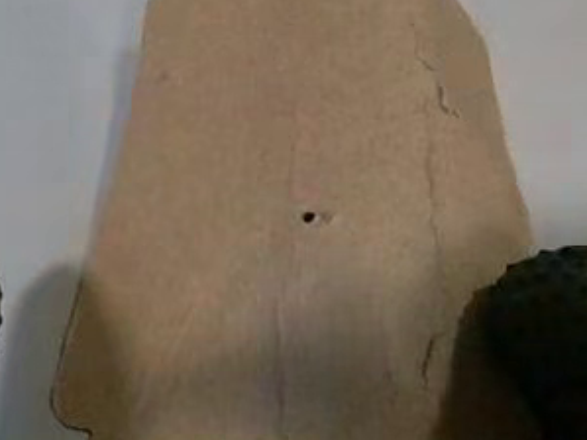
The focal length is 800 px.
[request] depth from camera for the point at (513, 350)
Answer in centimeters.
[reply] 9.3 cm
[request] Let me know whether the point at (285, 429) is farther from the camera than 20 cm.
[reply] No
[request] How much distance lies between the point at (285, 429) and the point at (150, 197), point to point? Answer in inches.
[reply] 1.5 in
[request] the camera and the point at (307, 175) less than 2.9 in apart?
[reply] No
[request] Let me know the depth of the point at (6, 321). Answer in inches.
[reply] 4.4 in
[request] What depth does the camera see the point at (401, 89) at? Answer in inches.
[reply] 4.5 in
